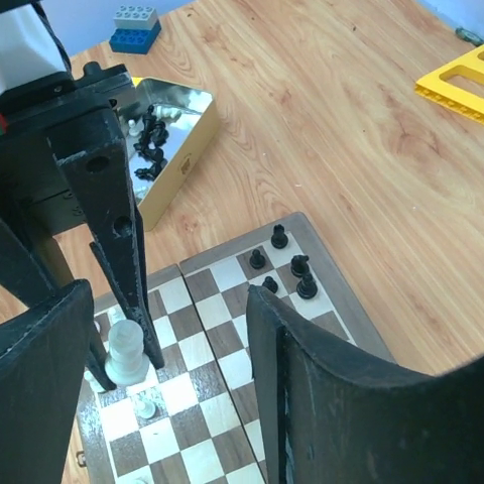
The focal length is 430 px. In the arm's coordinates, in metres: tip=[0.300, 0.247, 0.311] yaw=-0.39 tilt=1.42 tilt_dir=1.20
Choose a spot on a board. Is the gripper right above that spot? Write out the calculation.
Board: pixel (197, 444)
Spot straight below the gripper: (236, 417)
Offset right in the image ~ -0.036 m
Offset up in the image ~ -0.020 m
Image right, in the arm's axes = (cos(yaw), sin(yaw)) = (cos(-0.39), sin(-0.39)) = (0.925, -0.380)
Image up, in the arm's axes = (-sin(yaw), cos(yaw)) = (0.380, 0.925)
Move = offset right * image right + offset up * image up = -0.036 * (0.925, -0.380) + (-0.020) * (0.380, 0.925) = (-0.041, -0.005) m
Goal = tip + move = (0.300, 0.247) + (-0.041, -0.005) = (0.259, 0.242) m
Length of the move = sqrt((-0.041)**2 + (-0.005)**2) = 0.041 m
Lined up (within 0.02 m)? 0.041 >= 0.02, so no
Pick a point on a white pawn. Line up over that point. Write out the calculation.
White pawn: pixel (128, 363)
Spot straight below the gripper: (236, 417)
Offset right in the image ~ -0.026 m
Offset up in the image ~ -0.013 m (measured in the arm's xy plane; from this camera angle, the point appears above the landing spot)
Image right, in the arm's axes = (cos(yaw), sin(yaw)) = (cos(-0.39), sin(-0.39)) = (0.925, -0.380)
Image up, in the arm's axes = (-sin(yaw), cos(yaw)) = (0.380, 0.925)
Move = offset right * image right + offset up * image up = -0.026 * (0.925, -0.380) + (-0.013) * (0.380, 0.925) = (-0.029, -0.002) m
Goal = tip + move = (0.300, 0.247) + (-0.029, -0.002) = (0.271, 0.245) m
Length of the move = sqrt((-0.029)**2 + (-0.002)**2) = 0.029 m
Lined up before moving (within 0.02 m)? 0.029 >= 0.02, so no
